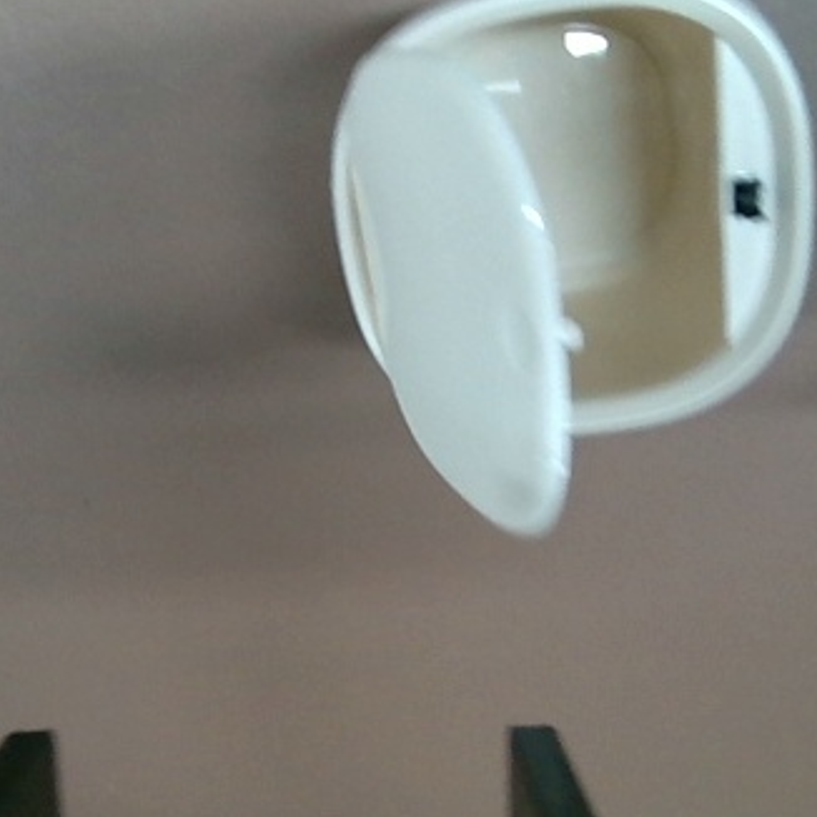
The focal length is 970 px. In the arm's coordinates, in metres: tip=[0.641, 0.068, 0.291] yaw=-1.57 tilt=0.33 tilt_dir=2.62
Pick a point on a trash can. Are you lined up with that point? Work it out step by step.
Trash can: pixel (642, 204)
Going straight down, the gripper lands at: (402, 387)
Gap right in the picture ~ 0.081 m
Gap up in the picture ~ 0.025 m
Picture right, in the arm's axes = (cos(yaw), sin(yaw)) = (cos(-1.57), sin(-1.57)) = (0.001, -1.000)
Picture up, in the arm's axes = (-sin(yaw), cos(yaw)) = (1.000, 0.001)
Move = gap right * picture right + gap up * picture up = 0.081 * (0.001, -1.000) + 0.025 * (1.000, 0.001) = (0.025, -0.081) m
Target = tip + move = (0.641, 0.068) + (0.025, -0.081) = (0.666, -0.013) m
Distance to move = sqrt(0.025**2 + (-0.081)**2) = 0.085 m
Lined up (within 0.02 m)? 0.085 >= 0.02, so no
